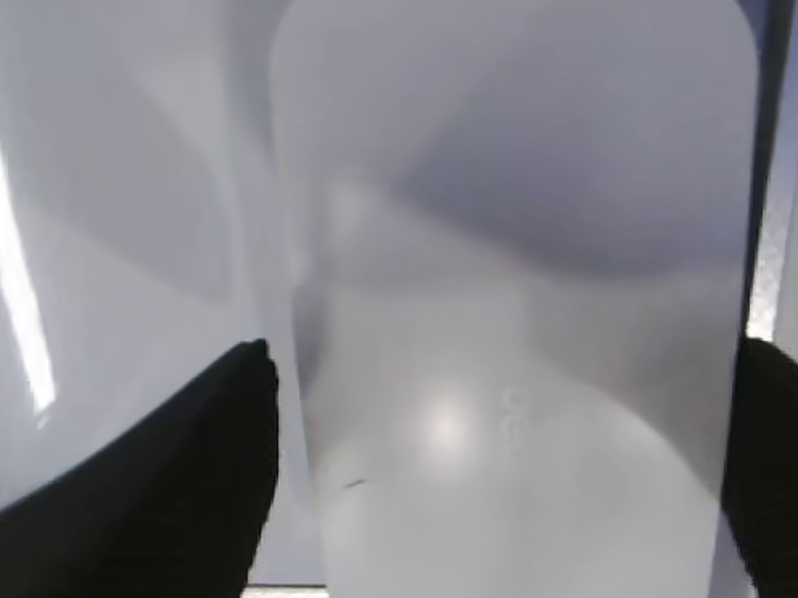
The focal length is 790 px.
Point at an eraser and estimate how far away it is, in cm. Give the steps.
Location: (514, 269)
Edge pixels: (298, 294), (740, 294)
Apparent size = 740 - 298 = 442 px
True size ≈ 6.0 cm
Depth = focal length * true size / apparent size = 790 * 6.0 / 442 = 10.7 cm
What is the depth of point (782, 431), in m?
0.10
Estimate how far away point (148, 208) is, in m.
0.14
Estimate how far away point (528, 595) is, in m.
0.13
